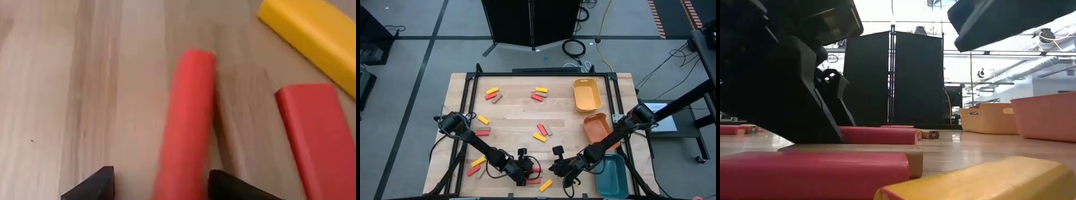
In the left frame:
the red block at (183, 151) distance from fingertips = 1.6 centimeters
